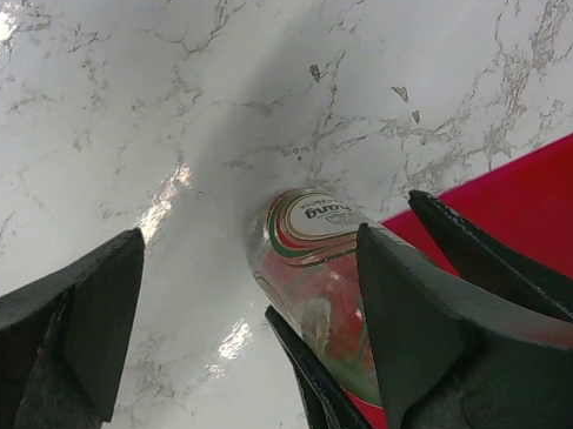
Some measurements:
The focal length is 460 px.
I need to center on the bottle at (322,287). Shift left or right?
right
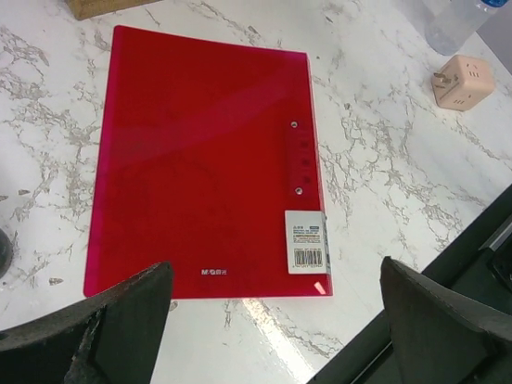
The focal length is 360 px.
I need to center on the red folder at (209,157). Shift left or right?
left
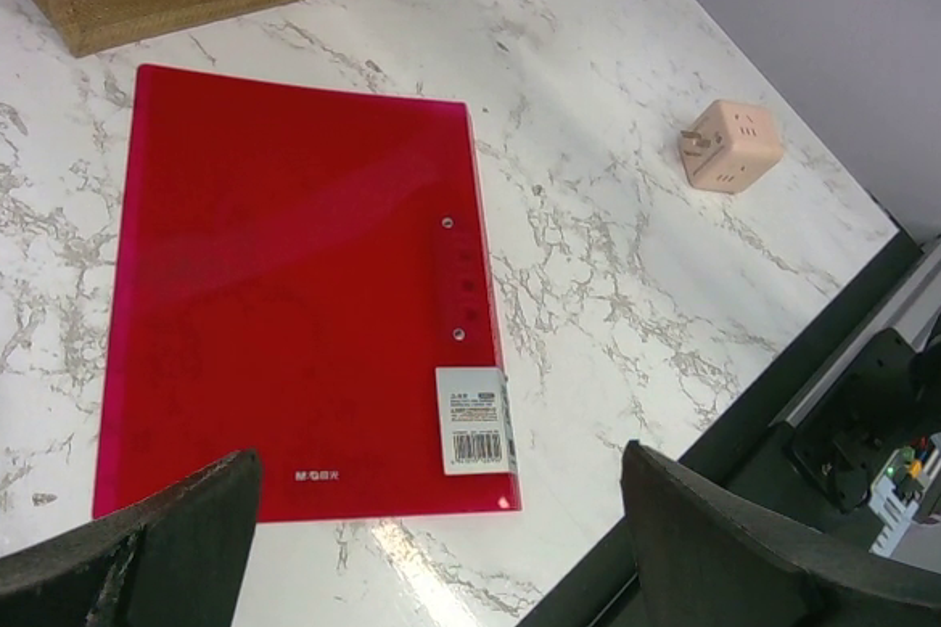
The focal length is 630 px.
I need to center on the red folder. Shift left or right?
left
